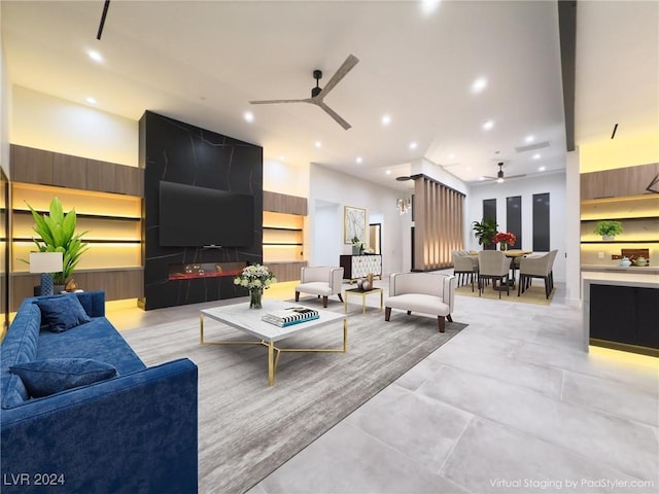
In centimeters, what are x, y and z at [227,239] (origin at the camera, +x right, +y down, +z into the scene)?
(-229, -17, 629)

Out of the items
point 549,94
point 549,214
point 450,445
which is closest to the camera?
point 450,445

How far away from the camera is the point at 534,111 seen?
4.97 m

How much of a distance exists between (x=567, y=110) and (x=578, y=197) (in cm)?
220

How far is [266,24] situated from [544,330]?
5076 millimetres

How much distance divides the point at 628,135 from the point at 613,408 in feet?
19.5

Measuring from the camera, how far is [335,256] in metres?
9.27

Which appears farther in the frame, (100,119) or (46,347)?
(100,119)

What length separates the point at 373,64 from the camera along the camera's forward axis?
3.70 m

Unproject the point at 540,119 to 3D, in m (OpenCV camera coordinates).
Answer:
(3.95, -2.39, 5.29)

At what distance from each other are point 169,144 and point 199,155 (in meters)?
0.58

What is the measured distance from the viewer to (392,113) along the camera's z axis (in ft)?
16.8

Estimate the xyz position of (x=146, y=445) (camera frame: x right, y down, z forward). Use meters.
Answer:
(-0.68, 0.74, 1.06)

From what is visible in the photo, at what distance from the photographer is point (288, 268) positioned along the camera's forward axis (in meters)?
7.76

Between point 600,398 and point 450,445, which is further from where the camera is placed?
point 600,398

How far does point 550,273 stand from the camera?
6.88 m

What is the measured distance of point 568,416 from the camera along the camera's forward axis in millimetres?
1914

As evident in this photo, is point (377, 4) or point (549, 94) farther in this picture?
point (549, 94)

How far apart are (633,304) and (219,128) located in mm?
6900

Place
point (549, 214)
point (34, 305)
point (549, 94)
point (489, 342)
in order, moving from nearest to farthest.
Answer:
point (34, 305), point (489, 342), point (549, 94), point (549, 214)

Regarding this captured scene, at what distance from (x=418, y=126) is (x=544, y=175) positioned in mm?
6610

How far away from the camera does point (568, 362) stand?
109 inches

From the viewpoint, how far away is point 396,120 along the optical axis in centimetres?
539
